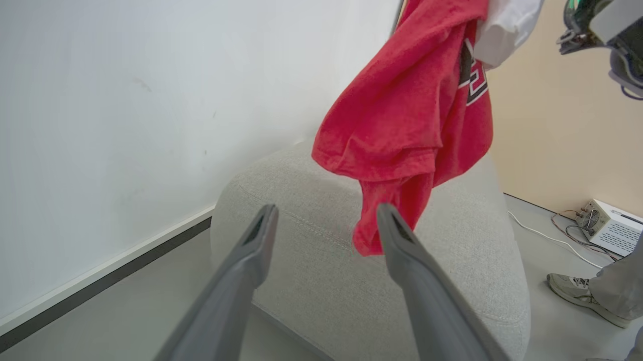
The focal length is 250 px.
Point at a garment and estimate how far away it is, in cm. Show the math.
Pixel: (505, 29)
Opposite edges: (484, 21), (526, 39)
Apparent span = √((526 − 484)² + (39 − 21)²) = 46 px
True span ≈ 3.2 cm
Distance from the camera = focal length × true span / apparent span = 250 × 3.2 / 46 = 17.4 cm
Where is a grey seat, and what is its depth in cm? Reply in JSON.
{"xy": [329, 294], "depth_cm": 37.0}
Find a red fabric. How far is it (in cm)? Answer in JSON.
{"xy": [405, 133], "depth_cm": 21.3}
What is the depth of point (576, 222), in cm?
132.3
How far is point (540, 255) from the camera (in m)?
1.010
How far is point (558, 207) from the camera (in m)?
1.358
